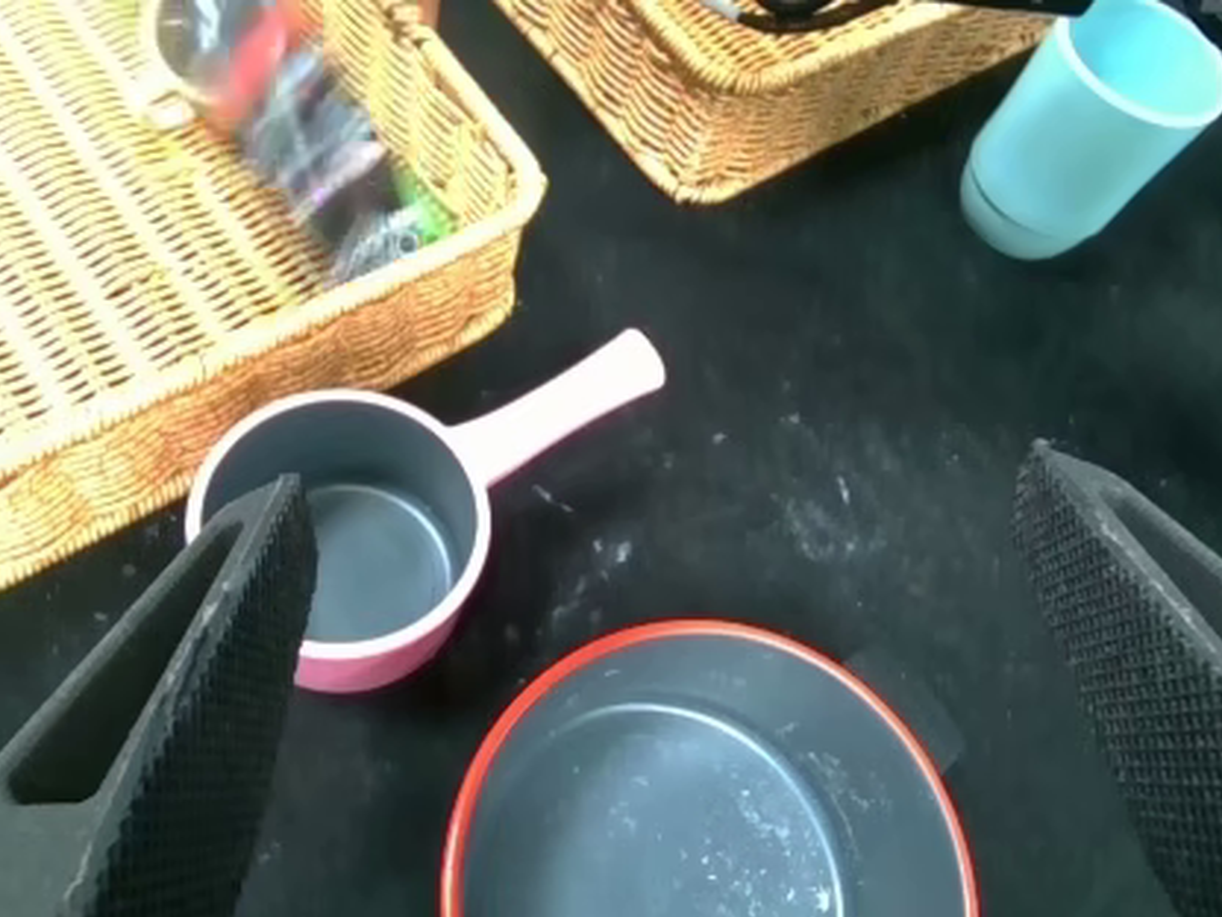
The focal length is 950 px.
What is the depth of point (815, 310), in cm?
42.6
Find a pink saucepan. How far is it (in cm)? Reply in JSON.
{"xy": [400, 471], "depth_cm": 32.8}
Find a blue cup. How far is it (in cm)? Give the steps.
Position in the image: (1070, 157)
Opposite edges: (1025, 66), (1142, 186)
Size in pixels = √((1142 - 1025)² + (186 - 66)²) = 168 px
Real size ≈ 7.4 cm
Depth = focal length × real size / size in pixels = 950 × 7.4 / 168 = 41.8 cm
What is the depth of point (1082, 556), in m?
0.111
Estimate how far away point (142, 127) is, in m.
0.387
